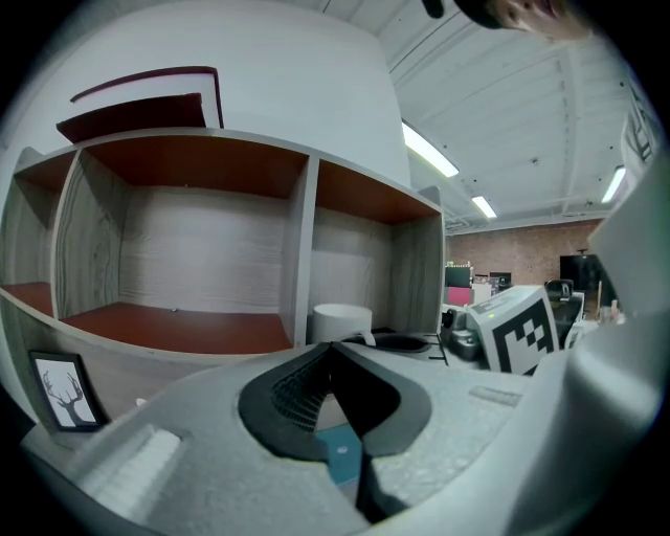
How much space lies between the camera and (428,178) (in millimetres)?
2319

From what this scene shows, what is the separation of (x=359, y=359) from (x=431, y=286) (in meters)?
0.253

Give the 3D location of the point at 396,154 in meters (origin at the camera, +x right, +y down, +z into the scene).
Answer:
(0.187, -0.331, 0.395)

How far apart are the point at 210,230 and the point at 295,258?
17.2 cm

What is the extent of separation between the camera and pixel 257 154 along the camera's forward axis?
0.461ft

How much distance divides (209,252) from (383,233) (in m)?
0.350

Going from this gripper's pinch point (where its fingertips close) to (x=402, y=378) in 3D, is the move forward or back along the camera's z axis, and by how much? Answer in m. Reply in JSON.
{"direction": "back", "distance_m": 0.050}

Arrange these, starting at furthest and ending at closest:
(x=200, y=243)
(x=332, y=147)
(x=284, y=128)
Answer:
(x=332, y=147) > (x=284, y=128) > (x=200, y=243)

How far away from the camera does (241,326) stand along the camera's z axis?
0.599 ft

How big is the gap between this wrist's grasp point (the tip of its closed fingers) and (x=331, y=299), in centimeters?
19.2

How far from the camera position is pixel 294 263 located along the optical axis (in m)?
0.158

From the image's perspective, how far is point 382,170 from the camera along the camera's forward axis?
0.364m

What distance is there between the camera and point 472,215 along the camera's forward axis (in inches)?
124.68

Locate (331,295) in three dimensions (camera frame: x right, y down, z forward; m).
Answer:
(-0.004, 0.058, 0.301)

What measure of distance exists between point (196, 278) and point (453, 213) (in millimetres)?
4762

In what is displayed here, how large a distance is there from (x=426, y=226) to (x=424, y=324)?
19.3 cm

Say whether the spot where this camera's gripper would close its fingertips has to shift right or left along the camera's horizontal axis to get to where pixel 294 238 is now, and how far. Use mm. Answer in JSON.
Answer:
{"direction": "left", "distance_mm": 50}

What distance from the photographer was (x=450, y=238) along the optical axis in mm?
4267

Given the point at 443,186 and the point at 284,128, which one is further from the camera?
the point at 443,186

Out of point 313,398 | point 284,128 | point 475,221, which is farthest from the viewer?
point 475,221

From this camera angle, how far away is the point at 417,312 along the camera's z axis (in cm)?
29.2

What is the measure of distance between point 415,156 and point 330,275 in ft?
8.417

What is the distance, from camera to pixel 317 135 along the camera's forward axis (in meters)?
0.285

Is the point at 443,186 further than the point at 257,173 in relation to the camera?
Yes

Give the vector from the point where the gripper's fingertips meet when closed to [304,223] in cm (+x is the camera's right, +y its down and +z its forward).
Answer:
(-3.6, -9.3, 3.5)

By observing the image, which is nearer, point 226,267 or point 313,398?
point 313,398

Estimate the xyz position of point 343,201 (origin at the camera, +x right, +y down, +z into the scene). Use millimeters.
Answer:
(18, -110, 259)
